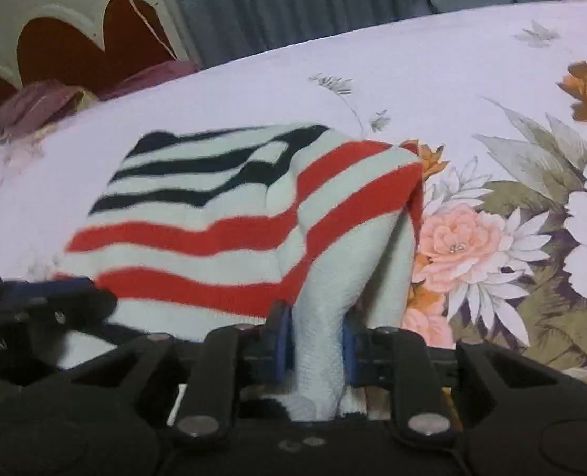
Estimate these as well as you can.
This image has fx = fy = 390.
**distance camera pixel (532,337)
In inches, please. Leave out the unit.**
5.9

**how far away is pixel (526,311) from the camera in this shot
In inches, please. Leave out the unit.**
6.3

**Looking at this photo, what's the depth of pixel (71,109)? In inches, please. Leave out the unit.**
53.4

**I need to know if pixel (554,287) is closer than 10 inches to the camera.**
Yes.

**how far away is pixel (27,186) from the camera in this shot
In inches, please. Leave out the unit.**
18.8

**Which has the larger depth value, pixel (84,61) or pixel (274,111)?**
pixel (84,61)

